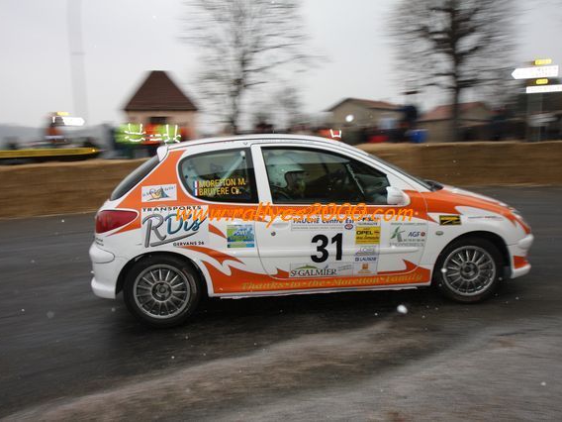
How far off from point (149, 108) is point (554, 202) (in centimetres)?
4372

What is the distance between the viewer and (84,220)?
36.1ft

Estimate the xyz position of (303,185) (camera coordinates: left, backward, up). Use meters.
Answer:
(-0.20, -4.66, 0.23)

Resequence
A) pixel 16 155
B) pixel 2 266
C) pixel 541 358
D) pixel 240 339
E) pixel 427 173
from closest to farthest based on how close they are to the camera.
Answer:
pixel 541 358 < pixel 240 339 < pixel 2 266 < pixel 427 173 < pixel 16 155

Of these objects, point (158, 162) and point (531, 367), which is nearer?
point (531, 367)

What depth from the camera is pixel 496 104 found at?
22.1 m

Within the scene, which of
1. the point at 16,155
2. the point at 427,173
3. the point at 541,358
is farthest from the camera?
the point at 16,155

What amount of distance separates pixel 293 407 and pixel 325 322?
4.75 feet

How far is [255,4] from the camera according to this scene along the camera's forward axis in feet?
70.2

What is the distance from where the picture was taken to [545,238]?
7500 millimetres

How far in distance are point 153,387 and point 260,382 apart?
0.75 meters

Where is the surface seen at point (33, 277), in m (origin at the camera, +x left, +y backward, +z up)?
(3.24, -6.75, -0.87)

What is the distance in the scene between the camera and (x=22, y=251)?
8.40m

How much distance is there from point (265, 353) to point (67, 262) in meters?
4.52

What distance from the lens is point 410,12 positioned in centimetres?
2251

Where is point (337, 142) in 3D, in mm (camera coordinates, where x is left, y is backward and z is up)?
(-547, -4890, 660)

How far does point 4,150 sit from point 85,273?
46.8ft

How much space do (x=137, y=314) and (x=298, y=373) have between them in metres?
1.75

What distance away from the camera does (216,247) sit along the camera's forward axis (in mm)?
4562

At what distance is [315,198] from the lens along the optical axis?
15.2ft

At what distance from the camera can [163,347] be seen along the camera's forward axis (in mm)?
4318

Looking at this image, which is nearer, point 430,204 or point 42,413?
point 42,413

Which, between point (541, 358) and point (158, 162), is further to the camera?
point (158, 162)
